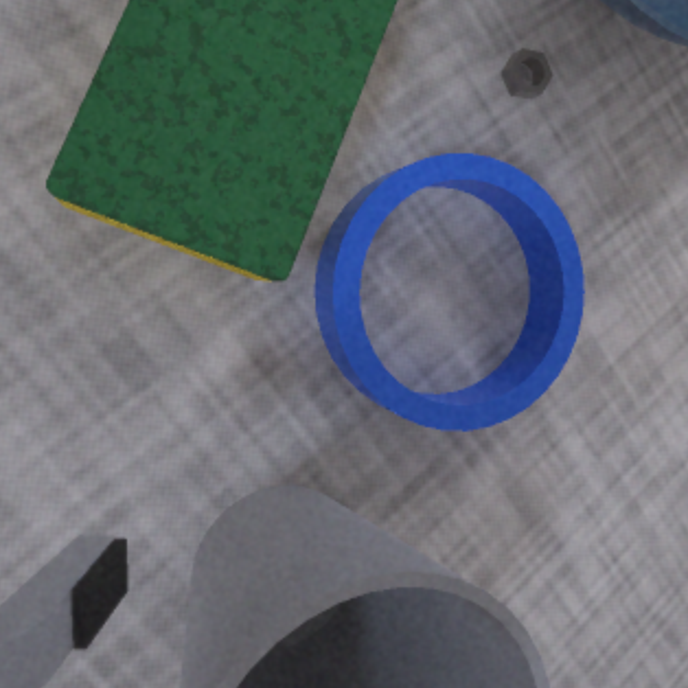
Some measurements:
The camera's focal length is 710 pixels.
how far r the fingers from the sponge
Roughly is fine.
Approx. 0.14 m
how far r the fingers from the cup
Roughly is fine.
Approx. 0.11 m
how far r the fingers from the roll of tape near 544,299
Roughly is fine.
Approx. 0.15 m
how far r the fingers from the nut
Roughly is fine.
Approx. 0.20 m
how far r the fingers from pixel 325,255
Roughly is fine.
Approx. 0.12 m
